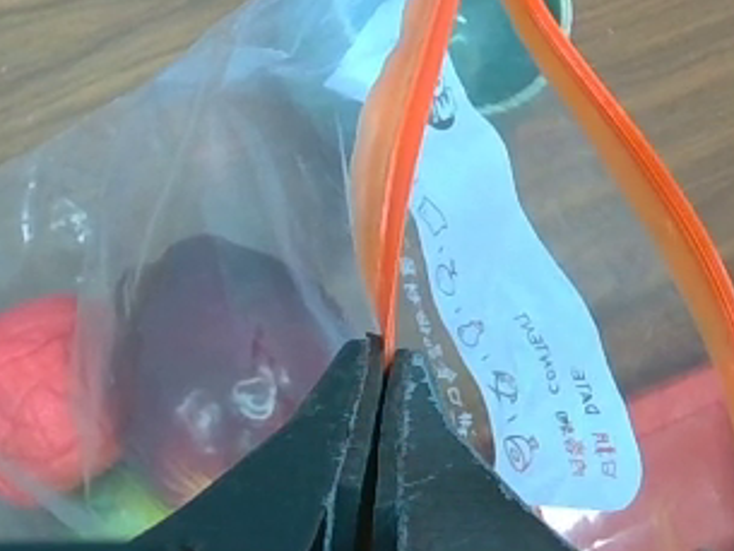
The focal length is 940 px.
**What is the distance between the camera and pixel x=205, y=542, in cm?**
Pixel x=205, y=542 lies at roughly 7.7 centimeters from the camera.

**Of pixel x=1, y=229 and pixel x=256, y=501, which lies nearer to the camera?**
Of pixel x=1, y=229 and pixel x=256, y=501, the shallower in depth is pixel x=256, y=501.

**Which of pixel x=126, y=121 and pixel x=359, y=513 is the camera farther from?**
Between pixel x=359, y=513 and pixel x=126, y=121, the one that lies farther from the camera is pixel x=126, y=121.

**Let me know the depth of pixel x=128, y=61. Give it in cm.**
In camera coordinates, pixel x=128, y=61 has a depth of 38.0 centimeters.

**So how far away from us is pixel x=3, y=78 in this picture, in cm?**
Pixel x=3, y=78 appears at a camera distance of 36.6 centimeters.

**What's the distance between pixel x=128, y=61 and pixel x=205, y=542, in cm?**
distance from pixel x=128, y=61 to pixel x=205, y=542 is roughly 33.2 centimeters

